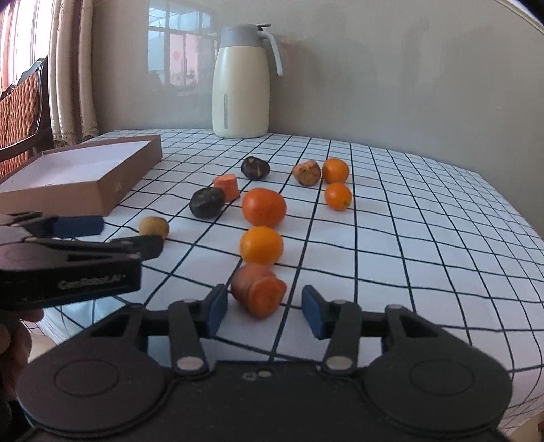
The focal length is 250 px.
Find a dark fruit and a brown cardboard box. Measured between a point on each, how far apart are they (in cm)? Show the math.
Dark fruit: pixel (206, 203), depth ≈ 24.6 cm
Brown cardboard box: pixel (57, 186), depth ≈ 22.8 cm
Gap across the image ≈ 19.9 cm
Depth gap = 24.6 - 22.8 = 1.8 cm
Straight-line distance = sqrt(gap across the image^2 + depth gap^2) = sqrt(19.9^2 + 1.8^2) = 20.0 cm
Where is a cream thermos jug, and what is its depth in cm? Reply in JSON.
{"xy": [240, 97], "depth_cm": 48.5}
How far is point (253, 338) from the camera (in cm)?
14.5
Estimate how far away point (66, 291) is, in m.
0.09
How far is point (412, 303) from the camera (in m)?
0.17
